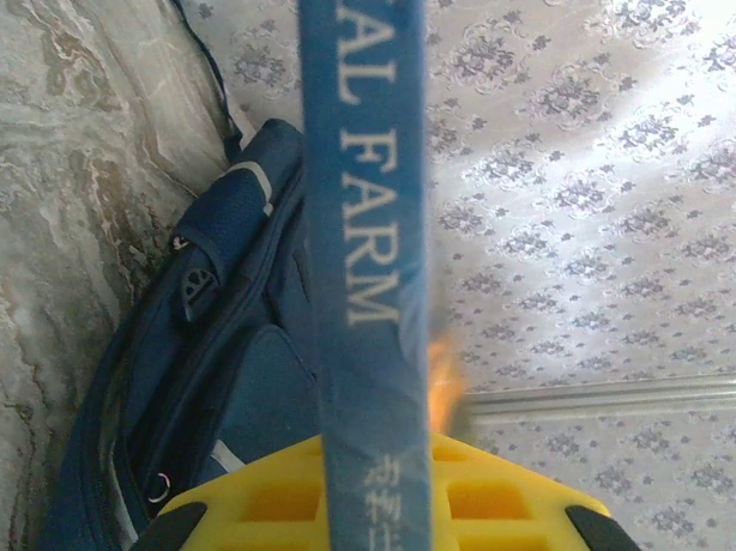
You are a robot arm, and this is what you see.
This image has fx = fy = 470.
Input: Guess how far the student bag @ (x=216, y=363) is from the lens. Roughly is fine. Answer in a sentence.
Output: It's 11 inches away.
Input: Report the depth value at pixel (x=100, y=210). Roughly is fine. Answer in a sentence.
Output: Pixel (x=100, y=210) sits about 12 inches away.
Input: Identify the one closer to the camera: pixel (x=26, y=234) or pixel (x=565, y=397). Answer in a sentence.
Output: Pretty sure it's pixel (x=26, y=234).
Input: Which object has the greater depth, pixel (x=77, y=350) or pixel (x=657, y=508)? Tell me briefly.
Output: Farther: pixel (x=657, y=508)
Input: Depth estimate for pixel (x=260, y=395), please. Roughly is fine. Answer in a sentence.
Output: The depth is 12 inches.
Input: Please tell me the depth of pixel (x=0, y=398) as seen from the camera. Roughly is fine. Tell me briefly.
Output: 9 inches from the camera.
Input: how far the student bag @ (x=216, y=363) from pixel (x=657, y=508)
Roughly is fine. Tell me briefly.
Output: Close to 27 inches.
